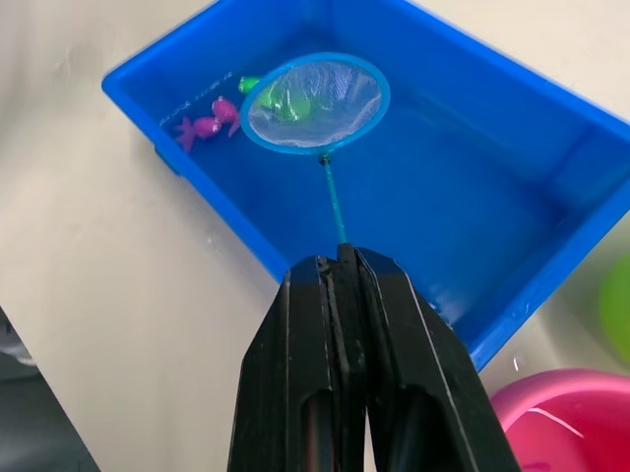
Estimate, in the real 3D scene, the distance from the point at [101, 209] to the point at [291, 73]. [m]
0.205 m
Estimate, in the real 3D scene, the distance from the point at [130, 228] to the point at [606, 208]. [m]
0.307 m
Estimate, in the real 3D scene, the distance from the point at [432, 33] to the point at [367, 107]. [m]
0.100 m
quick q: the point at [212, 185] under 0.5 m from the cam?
yes
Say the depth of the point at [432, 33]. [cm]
24.5 cm
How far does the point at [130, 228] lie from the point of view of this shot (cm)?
29.6 cm
